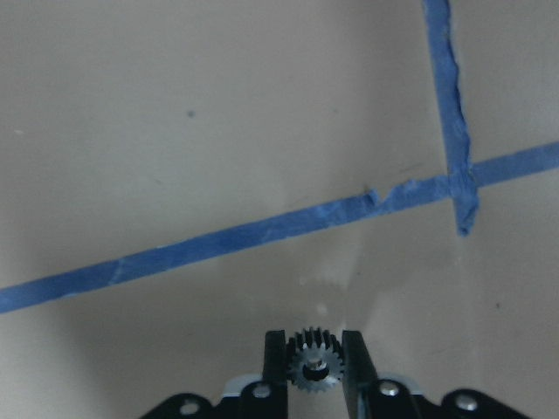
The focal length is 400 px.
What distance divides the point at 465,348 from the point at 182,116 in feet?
0.499

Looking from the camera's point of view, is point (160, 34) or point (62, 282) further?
point (62, 282)

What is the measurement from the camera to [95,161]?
15.0cm

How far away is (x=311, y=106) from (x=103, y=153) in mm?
78

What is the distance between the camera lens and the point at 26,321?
0.166 meters

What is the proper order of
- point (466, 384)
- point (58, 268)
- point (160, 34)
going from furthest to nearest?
point (466, 384) → point (58, 268) → point (160, 34)

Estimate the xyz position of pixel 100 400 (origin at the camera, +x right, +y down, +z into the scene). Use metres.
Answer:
(-0.079, 0.083, 0.176)

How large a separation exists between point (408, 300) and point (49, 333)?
15.0 cm

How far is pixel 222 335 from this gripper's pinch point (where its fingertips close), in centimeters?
3.9

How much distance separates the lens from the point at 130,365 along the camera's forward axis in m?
0.172

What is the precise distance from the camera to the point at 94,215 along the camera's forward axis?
155 mm

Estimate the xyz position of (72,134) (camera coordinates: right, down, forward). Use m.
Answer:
(-0.076, -0.028, 0.147)

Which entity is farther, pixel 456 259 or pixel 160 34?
pixel 456 259

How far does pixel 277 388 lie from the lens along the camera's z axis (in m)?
0.113

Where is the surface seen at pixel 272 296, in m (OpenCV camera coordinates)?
(-0.004, 0.035, 0.167)

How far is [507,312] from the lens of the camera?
17.2 centimetres

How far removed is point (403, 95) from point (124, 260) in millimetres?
124

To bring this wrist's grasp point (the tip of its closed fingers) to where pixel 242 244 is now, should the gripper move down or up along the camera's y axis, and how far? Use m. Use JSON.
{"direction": "up", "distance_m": 0.044}

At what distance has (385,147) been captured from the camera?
15.3cm

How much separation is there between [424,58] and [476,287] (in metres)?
0.095

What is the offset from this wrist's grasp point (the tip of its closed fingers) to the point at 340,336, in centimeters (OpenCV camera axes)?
(1.2, -0.4, 1.2)

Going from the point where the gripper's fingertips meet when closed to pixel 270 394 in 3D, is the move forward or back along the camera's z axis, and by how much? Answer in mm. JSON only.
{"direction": "back", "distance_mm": 49}

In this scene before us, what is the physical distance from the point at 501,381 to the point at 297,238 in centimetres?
11.5

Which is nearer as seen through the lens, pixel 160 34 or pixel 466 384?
pixel 160 34

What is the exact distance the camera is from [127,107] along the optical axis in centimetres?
14.5

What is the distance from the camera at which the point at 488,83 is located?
14.8 cm

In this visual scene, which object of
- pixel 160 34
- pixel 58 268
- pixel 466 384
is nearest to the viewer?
pixel 160 34
